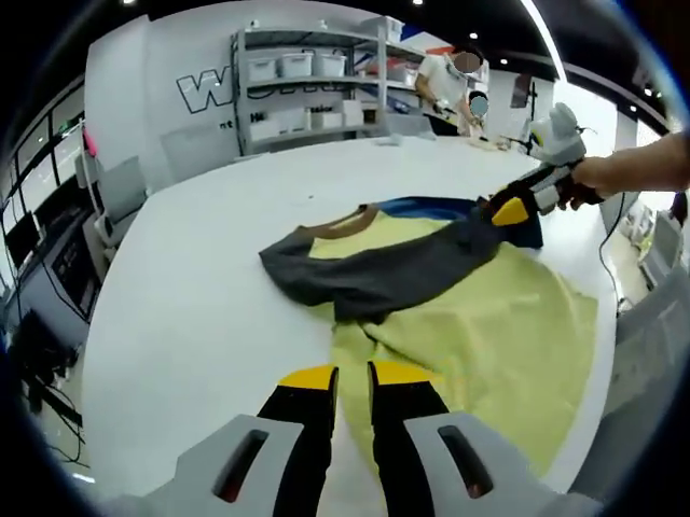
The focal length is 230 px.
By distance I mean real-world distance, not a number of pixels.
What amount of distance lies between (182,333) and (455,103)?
1999mm

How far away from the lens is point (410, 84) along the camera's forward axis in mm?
2269

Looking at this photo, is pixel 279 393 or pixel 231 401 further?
pixel 231 401

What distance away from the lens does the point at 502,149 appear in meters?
1.271

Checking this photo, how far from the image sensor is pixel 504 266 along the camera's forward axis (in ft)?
0.860

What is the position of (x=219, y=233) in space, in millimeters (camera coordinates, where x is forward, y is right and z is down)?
(357, -229, -44)

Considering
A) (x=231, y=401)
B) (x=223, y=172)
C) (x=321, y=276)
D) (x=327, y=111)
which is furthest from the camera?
(x=327, y=111)

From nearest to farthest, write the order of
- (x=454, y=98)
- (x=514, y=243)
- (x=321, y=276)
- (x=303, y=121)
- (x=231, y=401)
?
(x=231, y=401) < (x=321, y=276) < (x=514, y=243) < (x=454, y=98) < (x=303, y=121)

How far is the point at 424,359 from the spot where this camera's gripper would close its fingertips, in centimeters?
8.3

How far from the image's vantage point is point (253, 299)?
0.237 metres

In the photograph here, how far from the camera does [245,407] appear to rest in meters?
0.142

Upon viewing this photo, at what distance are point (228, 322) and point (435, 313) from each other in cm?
20.5

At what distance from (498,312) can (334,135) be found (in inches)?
113.82

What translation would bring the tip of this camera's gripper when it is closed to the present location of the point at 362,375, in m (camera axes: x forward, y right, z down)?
(0.040, 0.013, 0.042)

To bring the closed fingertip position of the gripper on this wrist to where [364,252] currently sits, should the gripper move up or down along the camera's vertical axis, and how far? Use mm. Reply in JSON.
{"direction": "up", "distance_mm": 57}

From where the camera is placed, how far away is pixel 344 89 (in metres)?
2.449

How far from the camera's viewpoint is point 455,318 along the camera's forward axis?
0.181 metres

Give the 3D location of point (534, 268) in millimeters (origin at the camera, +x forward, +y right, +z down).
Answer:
(248, 264, 15)

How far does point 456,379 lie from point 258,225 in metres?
0.360

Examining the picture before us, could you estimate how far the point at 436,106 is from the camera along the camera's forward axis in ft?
4.387

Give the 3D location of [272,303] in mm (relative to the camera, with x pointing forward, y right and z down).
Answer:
(234, -83, 48)

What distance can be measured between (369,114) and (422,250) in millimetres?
2954

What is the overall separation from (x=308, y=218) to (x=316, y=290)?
0.665 ft

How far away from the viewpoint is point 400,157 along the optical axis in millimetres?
739

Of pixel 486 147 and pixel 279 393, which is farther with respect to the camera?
pixel 486 147

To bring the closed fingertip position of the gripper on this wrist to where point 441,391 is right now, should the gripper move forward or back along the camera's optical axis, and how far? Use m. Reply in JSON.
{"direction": "forward", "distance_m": 0.022}

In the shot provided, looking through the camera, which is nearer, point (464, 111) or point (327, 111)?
point (464, 111)
